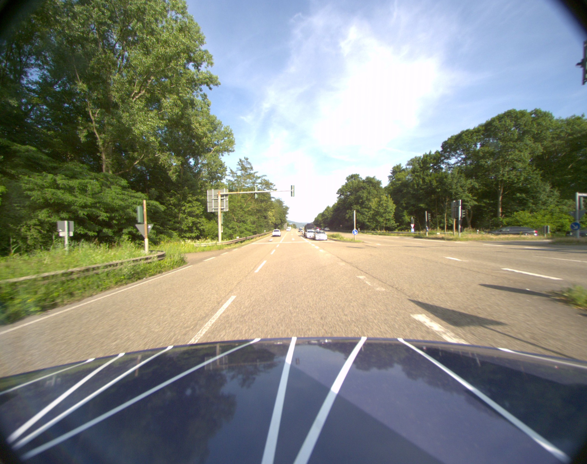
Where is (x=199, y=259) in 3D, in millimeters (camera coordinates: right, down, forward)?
(-6256, 1642, 13573)

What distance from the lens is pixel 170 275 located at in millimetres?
8776

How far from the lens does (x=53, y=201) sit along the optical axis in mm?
15777

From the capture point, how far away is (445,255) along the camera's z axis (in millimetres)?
10733

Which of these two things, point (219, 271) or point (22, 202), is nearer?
point (219, 271)

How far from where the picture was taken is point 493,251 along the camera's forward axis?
11758mm

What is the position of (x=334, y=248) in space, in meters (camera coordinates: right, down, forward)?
(3.18, 1.15, 16.54)

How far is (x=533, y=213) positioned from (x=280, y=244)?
149ft

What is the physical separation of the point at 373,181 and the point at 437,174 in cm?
1798

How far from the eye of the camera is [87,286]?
18.6ft

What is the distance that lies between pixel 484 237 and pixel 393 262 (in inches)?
731

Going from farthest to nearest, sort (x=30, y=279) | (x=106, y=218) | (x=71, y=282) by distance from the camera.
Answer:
(x=106, y=218) > (x=71, y=282) > (x=30, y=279)

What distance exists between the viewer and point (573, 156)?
135 feet

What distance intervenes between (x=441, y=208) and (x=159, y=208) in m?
60.2

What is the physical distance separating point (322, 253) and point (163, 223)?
29.3 m

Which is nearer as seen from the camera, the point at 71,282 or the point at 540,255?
the point at 71,282

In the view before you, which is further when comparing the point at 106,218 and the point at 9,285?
the point at 106,218

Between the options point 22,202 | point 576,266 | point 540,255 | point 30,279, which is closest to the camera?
point 30,279

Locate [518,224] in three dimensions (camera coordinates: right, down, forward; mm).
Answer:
(39223, -1688, 36087)

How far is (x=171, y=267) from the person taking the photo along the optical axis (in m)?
9.36

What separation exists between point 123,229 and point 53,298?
25.5 metres

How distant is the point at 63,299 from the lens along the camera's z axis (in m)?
4.95

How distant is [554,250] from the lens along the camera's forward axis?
11.3 m
